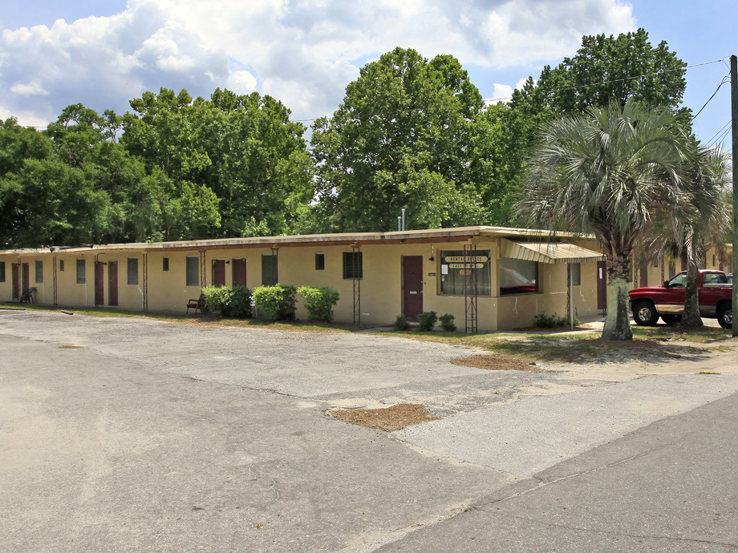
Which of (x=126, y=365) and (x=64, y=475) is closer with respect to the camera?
(x=64, y=475)

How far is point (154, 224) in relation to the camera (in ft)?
134

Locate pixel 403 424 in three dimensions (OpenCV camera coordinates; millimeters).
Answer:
(380, 1677, 7396)

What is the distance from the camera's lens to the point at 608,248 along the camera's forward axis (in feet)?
48.6

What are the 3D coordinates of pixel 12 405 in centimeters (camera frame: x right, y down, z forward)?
(-477, 172, 847)

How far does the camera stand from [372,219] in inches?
1309

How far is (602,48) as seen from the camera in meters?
33.4

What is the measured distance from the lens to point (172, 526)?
4.41m

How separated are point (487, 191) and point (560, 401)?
27.5 meters

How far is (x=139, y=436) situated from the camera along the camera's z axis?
22.5 feet

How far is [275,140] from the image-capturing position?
1697 inches

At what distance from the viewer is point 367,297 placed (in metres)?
20.2

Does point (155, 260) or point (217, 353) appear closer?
point (217, 353)

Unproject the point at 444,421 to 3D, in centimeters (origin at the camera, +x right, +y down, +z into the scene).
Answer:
(87, 168, 758)

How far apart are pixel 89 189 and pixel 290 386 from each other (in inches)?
1228

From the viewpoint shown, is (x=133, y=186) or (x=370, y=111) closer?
(x=370, y=111)

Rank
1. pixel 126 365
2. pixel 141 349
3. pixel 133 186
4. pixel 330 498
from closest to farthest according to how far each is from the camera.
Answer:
pixel 330 498 < pixel 126 365 < pixel 141 349 < pixel 133 186

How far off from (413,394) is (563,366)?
4.16 meters

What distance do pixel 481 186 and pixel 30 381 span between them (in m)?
28.2

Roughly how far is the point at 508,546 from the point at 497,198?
32609 mm

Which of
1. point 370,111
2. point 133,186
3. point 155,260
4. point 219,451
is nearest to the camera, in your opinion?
point 219,451

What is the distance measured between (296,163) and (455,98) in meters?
11.8

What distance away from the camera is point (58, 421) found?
7.51 meters
